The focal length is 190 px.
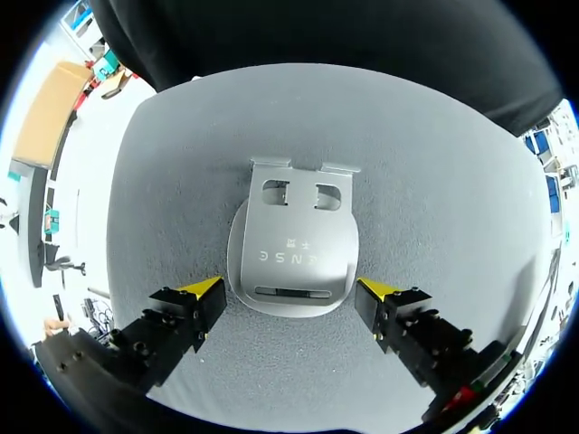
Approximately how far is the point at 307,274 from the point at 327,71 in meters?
0.17

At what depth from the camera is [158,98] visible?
0.437 ft

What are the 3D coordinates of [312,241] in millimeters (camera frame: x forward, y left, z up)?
(101, -12, -16)

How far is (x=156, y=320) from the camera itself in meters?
0.05

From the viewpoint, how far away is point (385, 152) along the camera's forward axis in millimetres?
130

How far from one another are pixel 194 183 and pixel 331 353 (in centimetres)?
15.7

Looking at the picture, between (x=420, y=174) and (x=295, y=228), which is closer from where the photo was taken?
(x=295, y=228)

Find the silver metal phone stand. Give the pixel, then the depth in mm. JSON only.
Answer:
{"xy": [291, 250], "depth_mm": 100}

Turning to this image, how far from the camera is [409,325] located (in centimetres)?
5.3

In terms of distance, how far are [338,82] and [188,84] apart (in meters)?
0.14

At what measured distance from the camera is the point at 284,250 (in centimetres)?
10.0

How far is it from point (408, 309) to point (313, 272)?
0.05m

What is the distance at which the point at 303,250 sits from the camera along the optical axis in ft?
0.33

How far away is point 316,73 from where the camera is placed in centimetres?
13.9

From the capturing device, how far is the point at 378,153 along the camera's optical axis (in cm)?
12.9

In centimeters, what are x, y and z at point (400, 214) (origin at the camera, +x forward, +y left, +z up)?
(12.4, -8.0, -0.2)

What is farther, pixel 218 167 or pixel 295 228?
pixel 218 167
